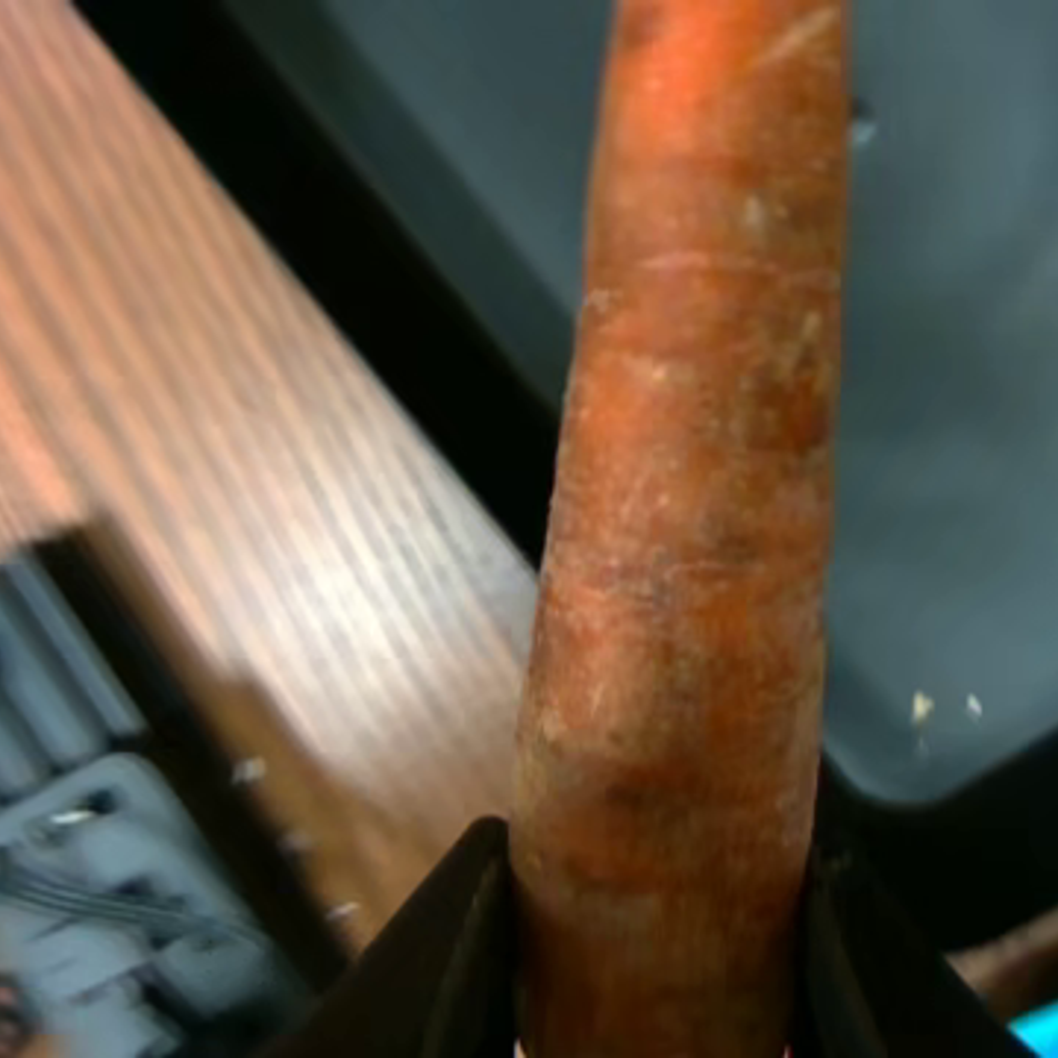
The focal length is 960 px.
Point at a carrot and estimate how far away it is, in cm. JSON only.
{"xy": [668, 745], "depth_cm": 8.0}
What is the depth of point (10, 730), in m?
0.228
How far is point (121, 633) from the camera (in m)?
0.236
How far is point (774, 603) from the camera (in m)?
0.085
